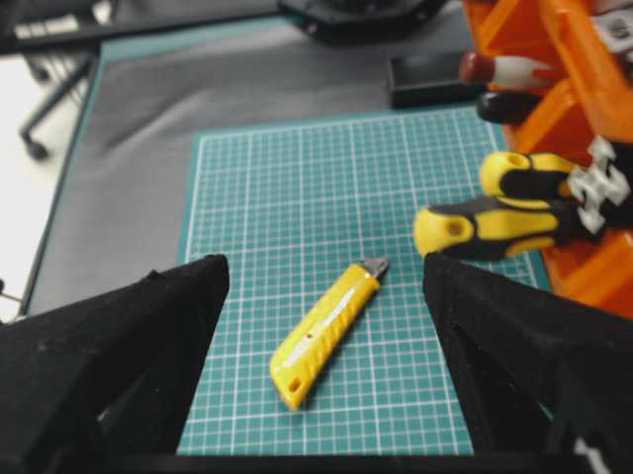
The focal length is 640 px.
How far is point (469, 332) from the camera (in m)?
0.123
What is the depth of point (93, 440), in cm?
7.8
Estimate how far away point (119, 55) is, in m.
0.725
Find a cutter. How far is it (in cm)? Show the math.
Position in the image: (326, 335)
Endpoints: (307, 314), (343, 337)
Apparent span = √((343 - 307)² + (337 - 314)²) = 43 px
Real span ≈ 3.1 cm
Depth = focal length · real span / apparent span = 640 · 3.1 / 43 = 46.1 cm
